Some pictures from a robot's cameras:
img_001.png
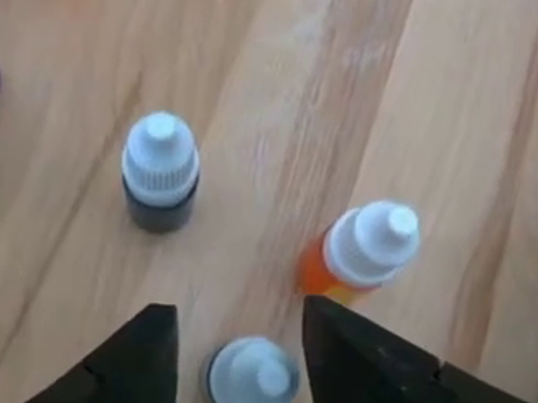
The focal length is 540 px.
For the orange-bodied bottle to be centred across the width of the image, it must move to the left.
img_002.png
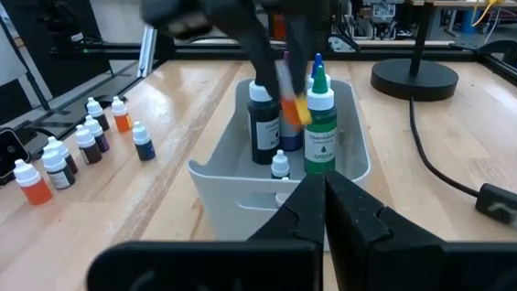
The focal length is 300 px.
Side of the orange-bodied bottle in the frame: left.
